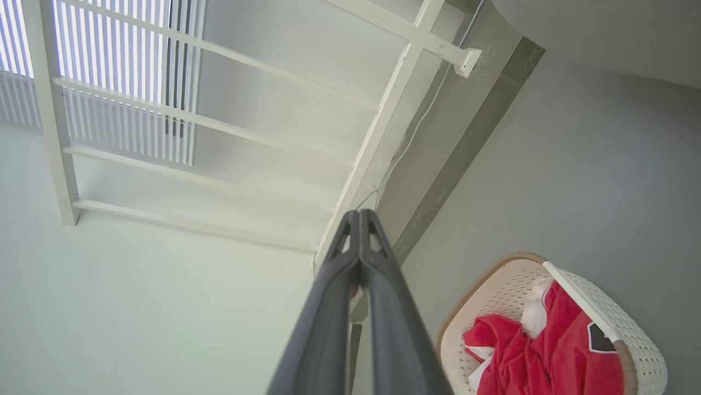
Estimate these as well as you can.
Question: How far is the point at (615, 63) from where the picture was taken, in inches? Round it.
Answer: 12 in

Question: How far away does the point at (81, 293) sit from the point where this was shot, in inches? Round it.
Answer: 32 in

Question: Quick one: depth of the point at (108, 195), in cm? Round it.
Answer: 87 cm

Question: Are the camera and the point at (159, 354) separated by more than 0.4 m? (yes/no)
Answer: Yes

